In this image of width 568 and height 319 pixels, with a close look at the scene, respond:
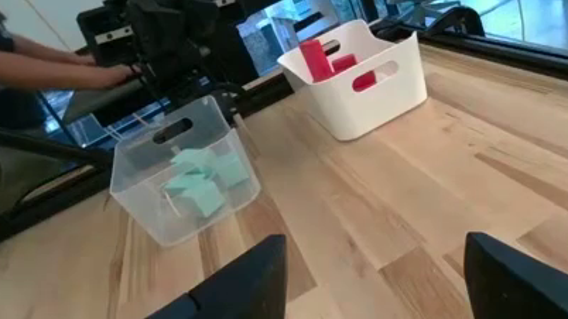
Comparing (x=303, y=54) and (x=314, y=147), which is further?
(x=303, y=54)

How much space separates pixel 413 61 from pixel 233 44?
1.855 ft

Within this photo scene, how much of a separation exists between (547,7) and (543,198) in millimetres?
3303

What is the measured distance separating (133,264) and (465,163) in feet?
1.17

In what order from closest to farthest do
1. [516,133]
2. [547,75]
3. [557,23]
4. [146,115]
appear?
[516,133]
[547,75]
[146,115]
[557,23]

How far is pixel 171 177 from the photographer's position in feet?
1.54

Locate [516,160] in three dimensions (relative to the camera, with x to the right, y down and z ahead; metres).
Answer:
(0.201, 0.000, 0.375)

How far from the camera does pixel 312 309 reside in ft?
1.09

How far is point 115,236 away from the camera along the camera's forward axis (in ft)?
1.92

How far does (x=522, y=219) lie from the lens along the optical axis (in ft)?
1.04

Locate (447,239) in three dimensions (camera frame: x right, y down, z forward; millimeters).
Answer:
(124, 60, 333)

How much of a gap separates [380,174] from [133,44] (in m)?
0.37

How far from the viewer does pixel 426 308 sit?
0.947 ft

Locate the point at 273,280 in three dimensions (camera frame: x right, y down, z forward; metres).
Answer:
(-0.002, 0.024, 0.090)

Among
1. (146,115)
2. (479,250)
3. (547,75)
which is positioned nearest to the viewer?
(479,250)

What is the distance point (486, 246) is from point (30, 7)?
134.29 inches

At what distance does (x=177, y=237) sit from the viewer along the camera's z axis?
0.50m

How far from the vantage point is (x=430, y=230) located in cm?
34.9

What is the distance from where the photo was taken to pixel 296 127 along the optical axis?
25.15 inches

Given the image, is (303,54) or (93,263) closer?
(93,263)

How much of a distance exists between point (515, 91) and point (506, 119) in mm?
61

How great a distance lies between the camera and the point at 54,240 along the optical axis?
0.65 m
